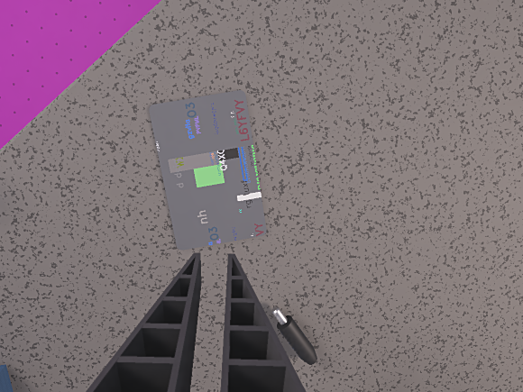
Tell me how far into the scene the card sits, measured from the camera. (Unit: mm) Answer in JSON.
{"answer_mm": 220}
Relative to the gripper, is the plug on the left? Answer in JSON.
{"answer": false}
How far should you strafe to line up with the card? (Unit: mm) Answer in JSON. Use signs: + is right.
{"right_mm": -7}
Find how much the plug is above or below the end effector axis, per the wrist camera. (Unit: mm) Answer in JSON. Use signs: + is up.
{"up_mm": -84}
How deep is the plug relative to the fingertips, in the gripper's pointing direction? (Unit: mm) Answer in JSON.
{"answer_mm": 36}
